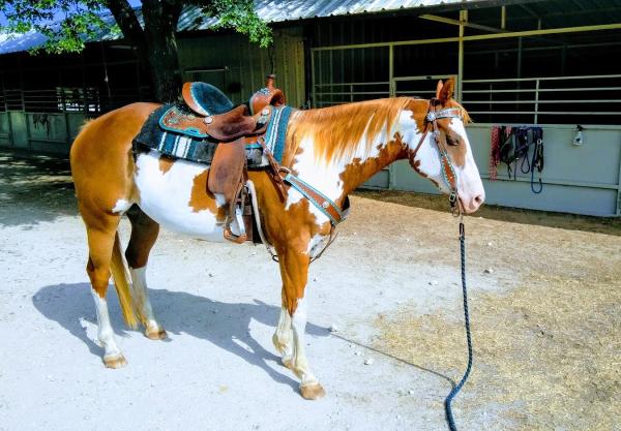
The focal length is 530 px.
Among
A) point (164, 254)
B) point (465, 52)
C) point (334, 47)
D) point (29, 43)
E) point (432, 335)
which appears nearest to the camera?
point (432, 335)

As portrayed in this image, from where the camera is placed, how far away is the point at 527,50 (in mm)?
11383

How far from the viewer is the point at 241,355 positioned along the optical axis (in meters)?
3.23

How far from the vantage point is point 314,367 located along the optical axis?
3061mm

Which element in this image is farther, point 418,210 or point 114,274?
point 418,210

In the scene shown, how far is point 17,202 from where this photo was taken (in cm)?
800

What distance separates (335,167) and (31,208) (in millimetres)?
6331

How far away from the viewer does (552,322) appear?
3.62m

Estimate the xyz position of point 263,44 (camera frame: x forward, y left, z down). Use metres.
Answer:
(6.80, 0.60, -2.19)

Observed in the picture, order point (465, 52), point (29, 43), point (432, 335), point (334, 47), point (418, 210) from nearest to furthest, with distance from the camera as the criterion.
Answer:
point (432, 335) → point (418, 210) → point (334, 47) → point (465, 52) → point (29, 43)

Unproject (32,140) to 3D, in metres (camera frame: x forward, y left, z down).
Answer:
(15.27, 8.01, -2.18)

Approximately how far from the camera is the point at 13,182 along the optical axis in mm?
9812

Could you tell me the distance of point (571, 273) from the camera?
4637 millimetres

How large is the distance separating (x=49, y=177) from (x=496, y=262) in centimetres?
878

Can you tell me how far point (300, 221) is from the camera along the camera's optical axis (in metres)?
2.69

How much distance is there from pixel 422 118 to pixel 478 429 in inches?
58.9

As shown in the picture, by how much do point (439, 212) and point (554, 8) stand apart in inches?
190

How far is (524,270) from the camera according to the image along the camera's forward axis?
4.73 m

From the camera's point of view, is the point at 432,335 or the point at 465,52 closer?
the point at 432,335

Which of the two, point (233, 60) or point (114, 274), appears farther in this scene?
point (233, 60)

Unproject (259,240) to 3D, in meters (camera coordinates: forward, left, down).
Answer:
(2.90, 0.28, 0.14)

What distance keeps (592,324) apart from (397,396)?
169 centimetres

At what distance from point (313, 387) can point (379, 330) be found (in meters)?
0.93
